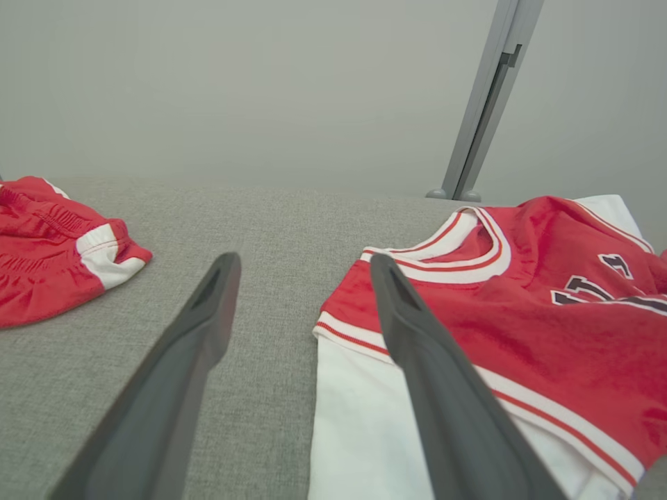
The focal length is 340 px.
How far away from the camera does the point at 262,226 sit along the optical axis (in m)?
0.30

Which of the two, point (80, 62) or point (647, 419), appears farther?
point (80, 62)

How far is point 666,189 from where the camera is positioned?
2.175ft

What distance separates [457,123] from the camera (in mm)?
607

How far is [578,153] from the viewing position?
0.63 metres

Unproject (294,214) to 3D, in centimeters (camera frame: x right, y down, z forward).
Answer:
(-3.9, -3.5, 33.0)

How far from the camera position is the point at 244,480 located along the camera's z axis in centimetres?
14.4

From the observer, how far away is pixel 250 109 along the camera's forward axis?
1.976 ft

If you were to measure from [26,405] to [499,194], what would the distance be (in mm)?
753

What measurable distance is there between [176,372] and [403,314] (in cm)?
5.1

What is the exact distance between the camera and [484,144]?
0.64 meters

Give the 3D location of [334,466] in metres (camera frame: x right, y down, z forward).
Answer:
(0.000, 0.095, 0.149)

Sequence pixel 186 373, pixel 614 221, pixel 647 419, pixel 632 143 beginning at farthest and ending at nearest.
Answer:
pixel 632 143 → pixel 614 221 → pixel 647 419 → pixel 186 373

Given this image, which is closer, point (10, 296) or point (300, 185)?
point (10, 296)

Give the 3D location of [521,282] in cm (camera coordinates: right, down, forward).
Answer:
(13.2, 2.3, 24.5)

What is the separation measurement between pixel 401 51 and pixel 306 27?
6.16 inches

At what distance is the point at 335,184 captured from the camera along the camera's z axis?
68.4 centimetres

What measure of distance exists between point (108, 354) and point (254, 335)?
0.08 metres

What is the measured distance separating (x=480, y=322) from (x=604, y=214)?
0.20 metres

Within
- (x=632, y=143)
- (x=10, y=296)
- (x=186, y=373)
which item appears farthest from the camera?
(x=632, y=143)

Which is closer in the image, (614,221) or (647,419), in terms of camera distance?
(647,419)

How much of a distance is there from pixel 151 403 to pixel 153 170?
739mm

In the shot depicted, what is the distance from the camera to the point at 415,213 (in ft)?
1.17
